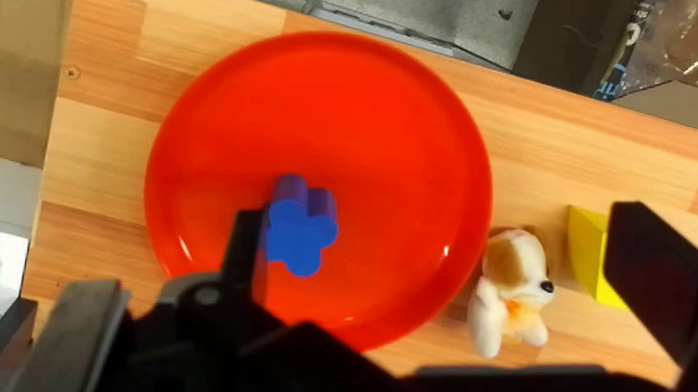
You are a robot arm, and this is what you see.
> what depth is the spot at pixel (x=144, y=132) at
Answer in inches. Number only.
13.1
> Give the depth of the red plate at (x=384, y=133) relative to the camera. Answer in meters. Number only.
0.338
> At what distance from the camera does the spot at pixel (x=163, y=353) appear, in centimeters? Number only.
11.2
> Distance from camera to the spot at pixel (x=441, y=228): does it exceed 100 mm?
Yes.
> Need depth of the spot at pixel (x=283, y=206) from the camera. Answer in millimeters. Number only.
303
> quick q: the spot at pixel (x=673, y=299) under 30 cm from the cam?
Yes.
